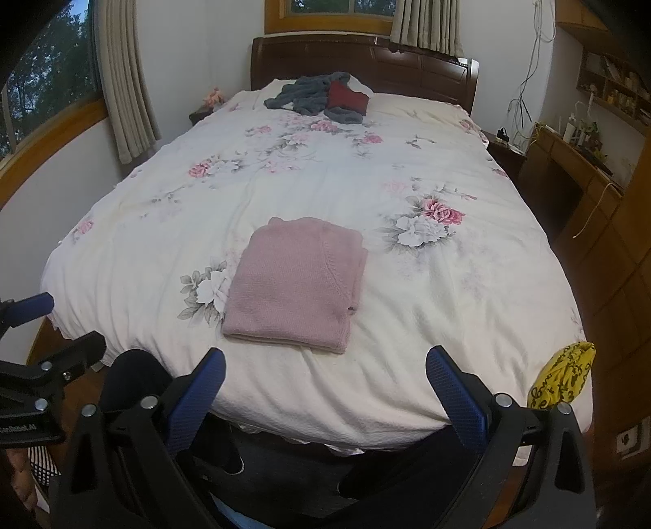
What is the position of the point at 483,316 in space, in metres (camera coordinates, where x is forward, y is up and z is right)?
(0.414, -0.078, 0.310)

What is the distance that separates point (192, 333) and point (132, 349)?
0.154 meters

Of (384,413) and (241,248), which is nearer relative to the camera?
(384,413)

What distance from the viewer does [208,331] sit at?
15.89 inches

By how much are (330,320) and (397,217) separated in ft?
1.121

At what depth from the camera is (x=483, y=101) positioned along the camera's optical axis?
135.2cm

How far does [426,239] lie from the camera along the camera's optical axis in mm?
547

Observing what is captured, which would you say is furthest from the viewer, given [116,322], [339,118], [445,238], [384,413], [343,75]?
[343,75]

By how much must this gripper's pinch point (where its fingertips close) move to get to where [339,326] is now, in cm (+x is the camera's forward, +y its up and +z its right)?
(28.0, -4.6, 2.2)

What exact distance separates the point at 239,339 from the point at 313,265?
20.4cm

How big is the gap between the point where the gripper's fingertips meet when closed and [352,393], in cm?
26.3

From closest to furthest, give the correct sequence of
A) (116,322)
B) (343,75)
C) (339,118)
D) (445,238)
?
(116,322), (445,238), (339,118), (343,75)

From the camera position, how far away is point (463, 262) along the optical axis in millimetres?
507

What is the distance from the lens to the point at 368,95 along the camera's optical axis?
1348 mm

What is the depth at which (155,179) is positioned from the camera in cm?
72.2

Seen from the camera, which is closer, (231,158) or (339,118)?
(231,158)

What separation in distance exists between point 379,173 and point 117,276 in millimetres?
825

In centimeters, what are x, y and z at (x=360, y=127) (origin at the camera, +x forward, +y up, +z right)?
(105.1, 72.7, 17.1)

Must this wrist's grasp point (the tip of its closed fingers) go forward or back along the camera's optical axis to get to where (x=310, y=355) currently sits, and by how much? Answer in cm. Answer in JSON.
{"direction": "forward", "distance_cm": 25.1}

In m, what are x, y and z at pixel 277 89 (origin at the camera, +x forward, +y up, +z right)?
(1.287, 1.239, -0.317)

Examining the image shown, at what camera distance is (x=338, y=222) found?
1.965 feet

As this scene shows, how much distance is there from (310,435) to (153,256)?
0.523 m

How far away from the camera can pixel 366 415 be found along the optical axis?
1.089ft

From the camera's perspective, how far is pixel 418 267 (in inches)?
19.34

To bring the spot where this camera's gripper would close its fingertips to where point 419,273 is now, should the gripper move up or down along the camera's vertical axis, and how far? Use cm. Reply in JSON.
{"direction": "up", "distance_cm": 4.3}

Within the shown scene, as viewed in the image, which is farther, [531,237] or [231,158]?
[231,158]

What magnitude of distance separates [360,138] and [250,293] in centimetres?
86.3
